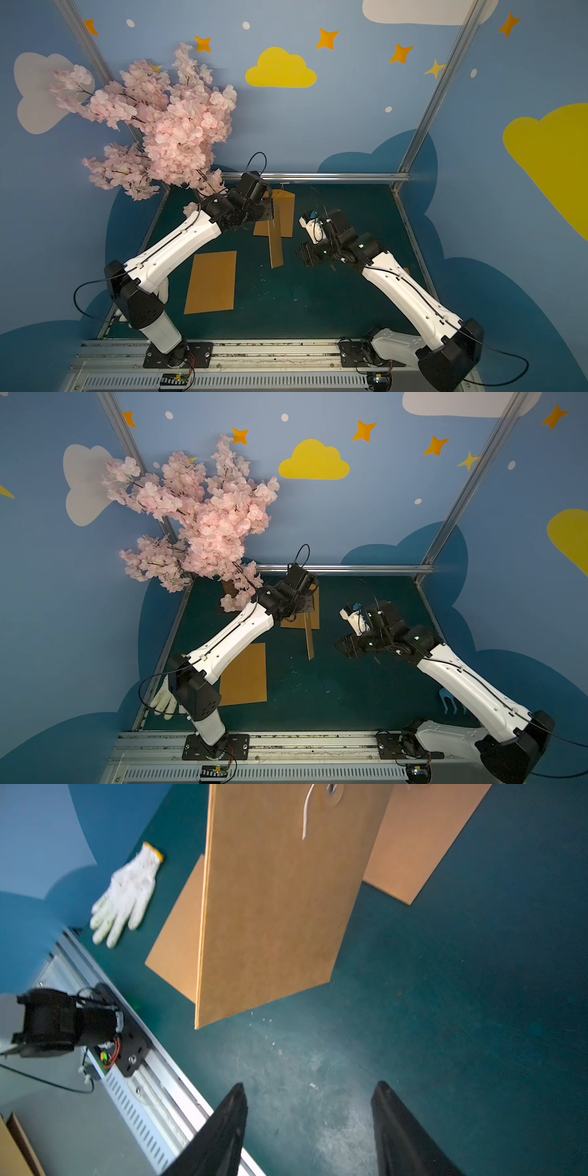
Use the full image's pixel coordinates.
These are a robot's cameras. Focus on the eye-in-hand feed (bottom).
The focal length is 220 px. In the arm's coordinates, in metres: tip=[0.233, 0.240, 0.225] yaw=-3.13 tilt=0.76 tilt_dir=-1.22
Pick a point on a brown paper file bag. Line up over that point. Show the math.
Brown paper file bag: at (272, 905)
Going straight down, the gripper lands at: (356, 1053)
Offset right in the picture ~ -0.040 m
Offset up in the picture ~ 0.111 m
Picture right, in the arm's axes = (cos(yaw), sin(yaw)) = (cos(-3.13), sin(-3.13)) = (-1.000, -0.012)
Picture up, in the arm's axes = (-sin(yaw), cos(yaw)) = (0.012, -1.000)
Move = offset right * picture right + offset up * picture up = -0.040 * (-1.000, -0.012) + 0.111 * (0.012, -1.000) = (0.041, -0.111) m
New position = tip + move = (0.233, 0.240) + (0.041, -0.111) = (0.274, 0.129) m
Length of the move = sqrt(0.041**2 + (-0.111)**2) = 0.118 m
Lined up already (within 0.02 m)? 0.118 >= 0.02, so no
